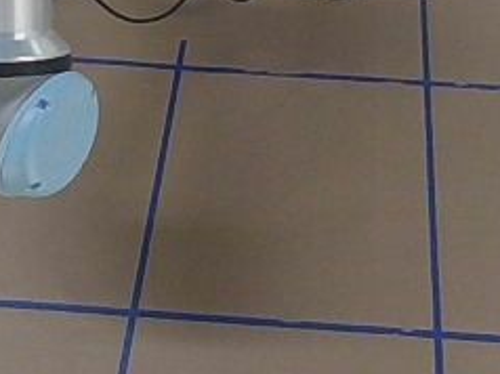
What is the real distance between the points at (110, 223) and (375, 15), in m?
0.55
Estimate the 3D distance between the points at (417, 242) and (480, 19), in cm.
43.3
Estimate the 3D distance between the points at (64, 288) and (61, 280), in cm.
1.3
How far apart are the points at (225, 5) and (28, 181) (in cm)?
70.3
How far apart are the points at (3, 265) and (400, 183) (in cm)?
56.6
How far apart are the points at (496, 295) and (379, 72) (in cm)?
39.1
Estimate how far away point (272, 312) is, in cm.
101.6
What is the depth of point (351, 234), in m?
1.08
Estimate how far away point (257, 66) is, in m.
1.25
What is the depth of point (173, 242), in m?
1.08
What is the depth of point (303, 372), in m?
0.98
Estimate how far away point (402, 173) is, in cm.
114.1
